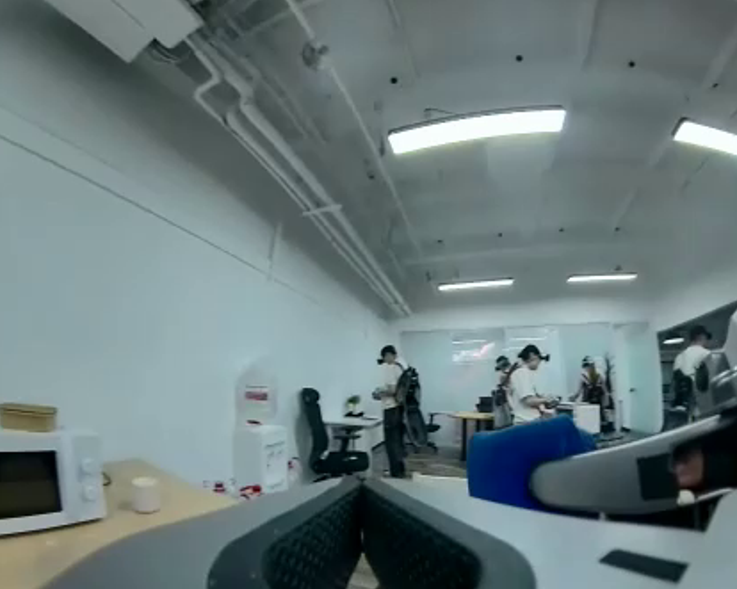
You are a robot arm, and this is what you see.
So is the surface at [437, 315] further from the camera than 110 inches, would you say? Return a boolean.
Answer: True
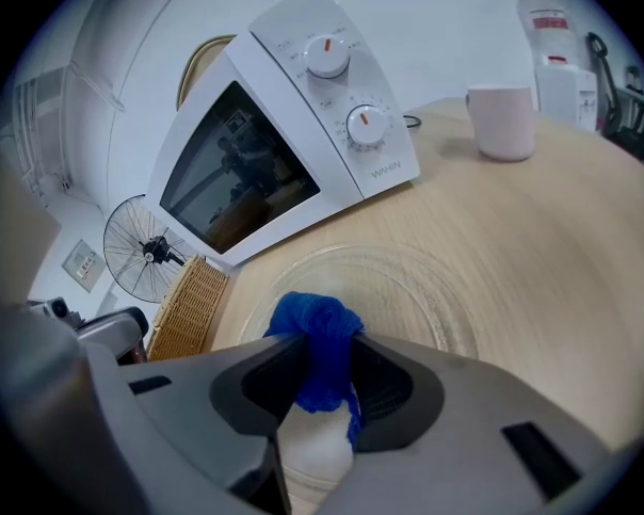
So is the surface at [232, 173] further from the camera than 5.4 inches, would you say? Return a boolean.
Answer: True
